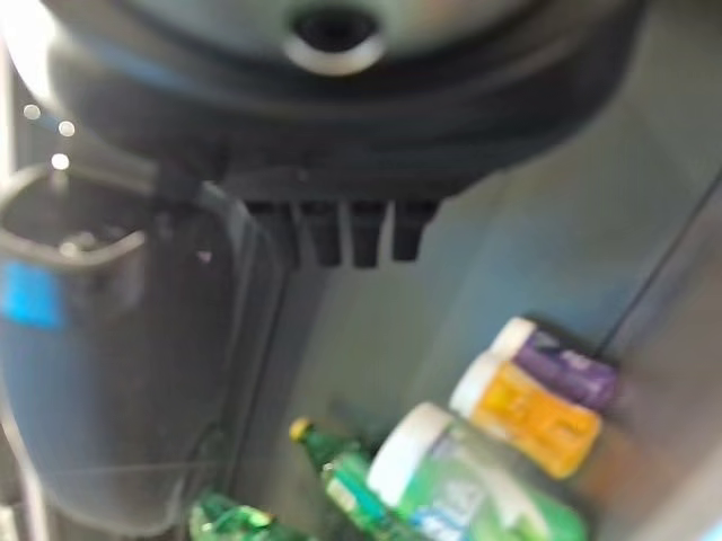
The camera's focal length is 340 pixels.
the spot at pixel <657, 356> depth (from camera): 20.3 centimetres.
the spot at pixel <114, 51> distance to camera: 4.6 centimetres.
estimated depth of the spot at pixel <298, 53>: 4.7 centimetres.
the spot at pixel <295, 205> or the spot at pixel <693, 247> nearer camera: The spot at pixel <295, 205>.
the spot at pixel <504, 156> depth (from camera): 6.2 centimetres.
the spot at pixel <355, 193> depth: 7.4 centimetres.
